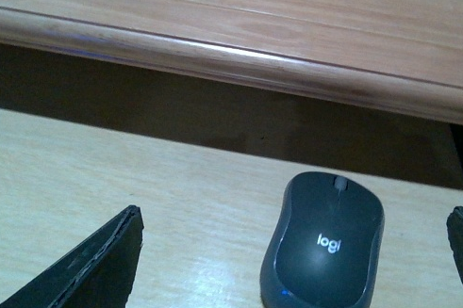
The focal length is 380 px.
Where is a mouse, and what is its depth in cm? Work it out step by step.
Pixel: (324, 251)
Endpoints: (269, 243), (376, 270)
Apparent span = sqrt((376 - 269)^2 + (270 - 243)^2) = 110 px
Real span: about 5.3 cm
Depth = focal length * real span / apparent span = 380 * 5.3 / 110 = 18.3 cm
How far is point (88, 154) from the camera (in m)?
0.244
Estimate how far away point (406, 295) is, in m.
0.200
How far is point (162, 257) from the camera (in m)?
0.201
